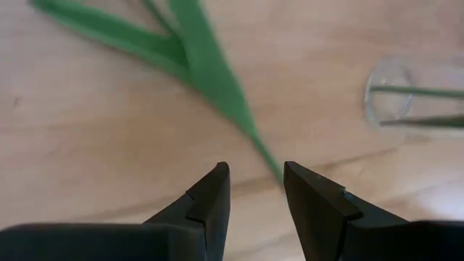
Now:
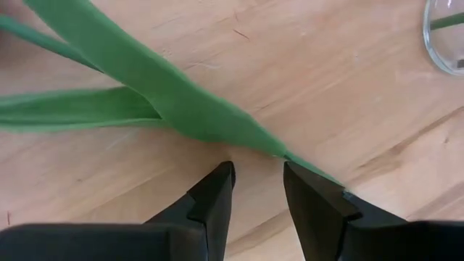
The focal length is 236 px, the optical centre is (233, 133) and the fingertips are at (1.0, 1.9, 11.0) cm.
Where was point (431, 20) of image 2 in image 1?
[372, 85]
